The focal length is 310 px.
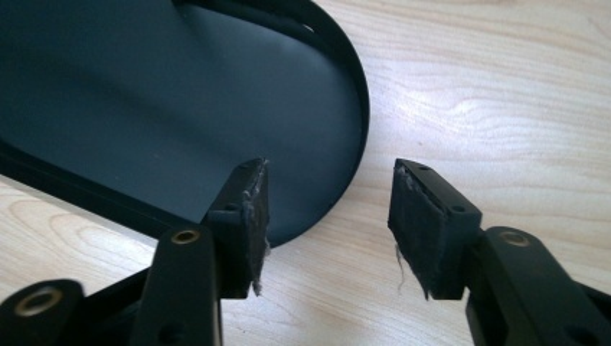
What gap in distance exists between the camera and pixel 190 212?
0.195 m

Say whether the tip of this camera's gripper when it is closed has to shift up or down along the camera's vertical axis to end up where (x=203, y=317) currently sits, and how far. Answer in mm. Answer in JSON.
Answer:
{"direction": "down", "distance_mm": 16}

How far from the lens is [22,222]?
0.203 meters

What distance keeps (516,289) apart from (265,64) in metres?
0.182

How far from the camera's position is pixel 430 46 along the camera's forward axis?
19.6 centimetres

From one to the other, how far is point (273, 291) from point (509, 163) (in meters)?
0.160

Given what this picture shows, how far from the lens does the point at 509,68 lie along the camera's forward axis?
19.2 cm

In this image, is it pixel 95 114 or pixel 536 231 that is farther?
pixel 95 114

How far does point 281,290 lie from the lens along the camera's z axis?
0.187 meters

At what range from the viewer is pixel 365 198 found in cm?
18.9

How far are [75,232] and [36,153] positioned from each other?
0.060m

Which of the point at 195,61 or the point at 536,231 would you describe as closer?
the point at 536,231

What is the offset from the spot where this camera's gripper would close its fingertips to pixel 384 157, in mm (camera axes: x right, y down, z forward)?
(39, -16, 79)

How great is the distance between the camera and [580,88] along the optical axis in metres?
0.187

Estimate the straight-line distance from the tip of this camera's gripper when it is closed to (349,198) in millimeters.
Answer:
80

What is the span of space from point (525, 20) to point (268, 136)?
17.6 centimetres

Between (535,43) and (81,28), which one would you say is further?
(81,28)

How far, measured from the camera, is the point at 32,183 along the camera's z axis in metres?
0.204

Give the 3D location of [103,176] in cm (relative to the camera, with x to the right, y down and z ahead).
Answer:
(-13.1, 0.3, 20.2)

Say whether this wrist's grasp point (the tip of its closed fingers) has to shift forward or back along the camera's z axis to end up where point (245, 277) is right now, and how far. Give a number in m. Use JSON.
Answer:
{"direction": "back", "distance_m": 0.033}

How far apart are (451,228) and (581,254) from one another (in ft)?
0.543

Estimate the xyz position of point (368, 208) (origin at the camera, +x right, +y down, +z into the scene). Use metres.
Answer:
(0.038, 0.021, 0.188)

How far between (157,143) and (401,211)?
164 millimetres

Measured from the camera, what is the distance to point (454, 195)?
0.080 metres

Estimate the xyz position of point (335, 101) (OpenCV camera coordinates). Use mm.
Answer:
(19, -44, 194)
